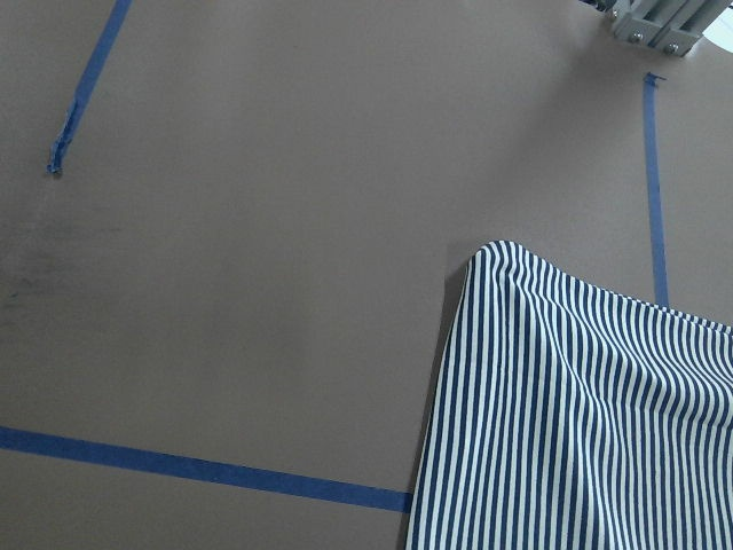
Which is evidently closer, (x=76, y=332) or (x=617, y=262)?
(x=76, y=332)

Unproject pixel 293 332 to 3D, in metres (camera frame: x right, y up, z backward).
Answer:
(-0.042, -0.031, -0.305)

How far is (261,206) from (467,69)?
19.4 cm

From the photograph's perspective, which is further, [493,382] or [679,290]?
[679,290]

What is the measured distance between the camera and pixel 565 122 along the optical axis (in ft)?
1.31

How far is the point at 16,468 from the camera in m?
0.26

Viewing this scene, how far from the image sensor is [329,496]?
0.28 meters

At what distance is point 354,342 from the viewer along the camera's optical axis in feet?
1.02

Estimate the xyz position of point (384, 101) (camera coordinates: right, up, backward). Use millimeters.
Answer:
(12, 125, -376)

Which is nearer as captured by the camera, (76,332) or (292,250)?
(76,332)

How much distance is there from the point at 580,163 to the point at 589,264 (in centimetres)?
7.9

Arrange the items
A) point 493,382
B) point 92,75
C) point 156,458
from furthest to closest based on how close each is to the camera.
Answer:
point 92,75 → point 493,382 → point 156,458

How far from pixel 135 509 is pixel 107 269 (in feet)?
0.42

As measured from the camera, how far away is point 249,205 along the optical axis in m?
0.33

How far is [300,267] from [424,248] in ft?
0.26

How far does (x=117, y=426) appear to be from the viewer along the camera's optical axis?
0.27 meters

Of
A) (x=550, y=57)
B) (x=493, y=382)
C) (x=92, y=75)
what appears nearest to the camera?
(x=493, y=382)

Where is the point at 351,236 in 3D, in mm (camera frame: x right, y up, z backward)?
(-10, 26, -334)

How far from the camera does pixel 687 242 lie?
38.0 cm

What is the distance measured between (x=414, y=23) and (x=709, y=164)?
0.828 feet

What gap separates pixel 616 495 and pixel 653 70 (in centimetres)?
33.6

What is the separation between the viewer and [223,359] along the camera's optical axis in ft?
0.96

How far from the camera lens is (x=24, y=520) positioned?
0.818ft
